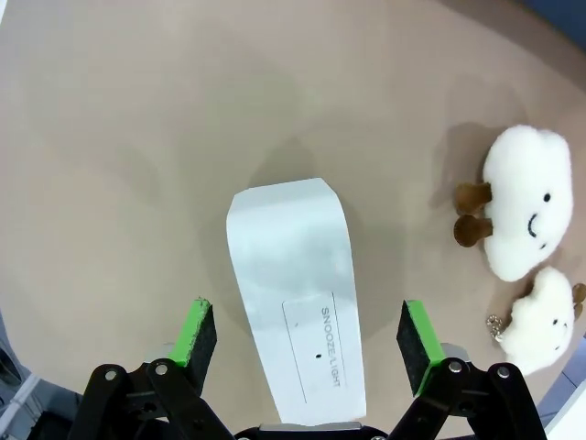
Q1. Between the tan table located at (x=129, y=137) and the digital clock located at (x=288, y=248), which is at greater depth?
A1. tan table

Q2. Between the surface at (x=463, y=334) and the surface at (x=413, y=29), which is at greater depth?
A2. surface at (x=463, y=334)

Q3. Check: the surface at (x=211, y=249) nearer than 47 centimetres to camera?
A3. yes

Q4. Please tell me the depth of the surface at (x=37, y=38) as seen from the camera. (in cm)
A4. 15

Q5. how far away is the digital clock located at (x=288, y=248) from the tan table located at (x=129, y=137)
(in cm)
A5. 12

